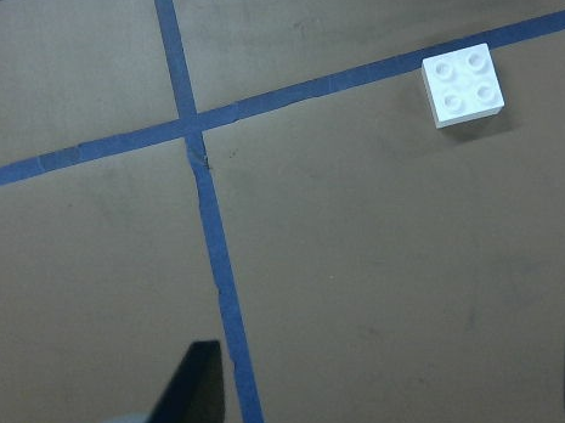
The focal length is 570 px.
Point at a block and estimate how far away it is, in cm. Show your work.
Location: (461, 78)
Opposite edges: (453, 51), (471, 119)
Span in pixels = sqrt((471 - 453)**2 + (119 - 51)**2) = 70 px
Real span ~ 3.4 cm
Distance = focal length * real span / span in pixels = 570 * 3.4 / 70 = 27.7 cm
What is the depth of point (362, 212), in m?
0.283
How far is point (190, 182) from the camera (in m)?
0.294
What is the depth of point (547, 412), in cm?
26.1
